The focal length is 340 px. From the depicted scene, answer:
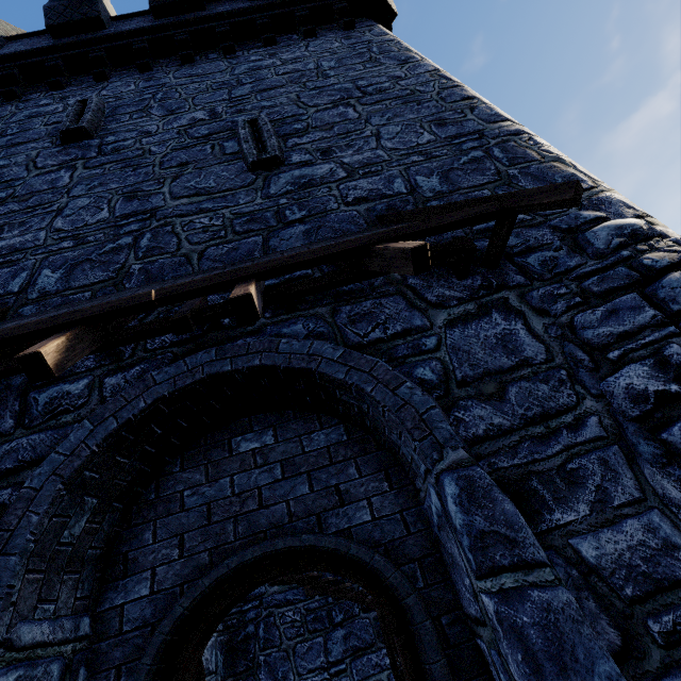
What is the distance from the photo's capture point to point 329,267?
3.62 metres

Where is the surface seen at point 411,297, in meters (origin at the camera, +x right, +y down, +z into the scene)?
(0.68, -0.41, 3.28)

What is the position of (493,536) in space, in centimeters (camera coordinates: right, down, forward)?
(87, 111, 193)

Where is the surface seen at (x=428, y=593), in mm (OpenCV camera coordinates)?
(688, 1980, 2668)

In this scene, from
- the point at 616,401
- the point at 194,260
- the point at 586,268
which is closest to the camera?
the point at 616,401

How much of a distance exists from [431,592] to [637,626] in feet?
4.27

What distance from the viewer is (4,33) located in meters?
9.05

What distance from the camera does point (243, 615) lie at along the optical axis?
330 inches

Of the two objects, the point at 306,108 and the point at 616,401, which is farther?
the point at 306,108

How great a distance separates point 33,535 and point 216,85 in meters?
8.15

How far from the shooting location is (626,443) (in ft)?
7.70

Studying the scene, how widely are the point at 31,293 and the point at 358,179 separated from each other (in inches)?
162

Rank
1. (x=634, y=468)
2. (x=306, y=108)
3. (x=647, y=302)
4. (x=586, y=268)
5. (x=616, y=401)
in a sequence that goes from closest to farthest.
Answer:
(x=634, y=468)
(x=616, y=401)
(x=647, y=302)
(x=586, y=268)
(x=306, y=108)

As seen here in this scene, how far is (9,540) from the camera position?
2.27 metres

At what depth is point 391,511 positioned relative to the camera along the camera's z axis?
9.91ft

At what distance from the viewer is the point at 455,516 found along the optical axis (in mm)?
2105

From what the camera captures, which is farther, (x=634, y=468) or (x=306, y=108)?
(x=306, y=108)

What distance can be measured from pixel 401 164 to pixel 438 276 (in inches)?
85.5

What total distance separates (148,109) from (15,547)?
7538 mm

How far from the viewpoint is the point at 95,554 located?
2.80m

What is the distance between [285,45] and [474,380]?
953 centimetres

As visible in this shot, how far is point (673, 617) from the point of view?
1.82m

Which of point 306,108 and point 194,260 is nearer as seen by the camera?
point 194,260
